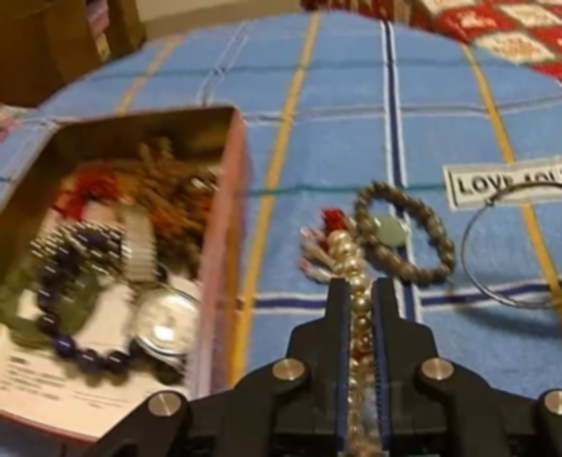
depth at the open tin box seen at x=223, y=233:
18 centimeters
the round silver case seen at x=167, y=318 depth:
18 centimeters
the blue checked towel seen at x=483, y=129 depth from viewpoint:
25 centimeters
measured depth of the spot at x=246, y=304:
20 centimeters
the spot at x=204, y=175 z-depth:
22 centimeters
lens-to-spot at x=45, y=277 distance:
18 centimeters
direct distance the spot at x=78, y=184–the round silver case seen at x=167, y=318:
14 centimeters
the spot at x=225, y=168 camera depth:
19 centimeters
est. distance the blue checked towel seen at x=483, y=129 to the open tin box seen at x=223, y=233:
20 centimeters
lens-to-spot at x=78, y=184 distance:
26 centimeters
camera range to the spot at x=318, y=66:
33 centimeters
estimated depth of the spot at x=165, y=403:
7 centimeters
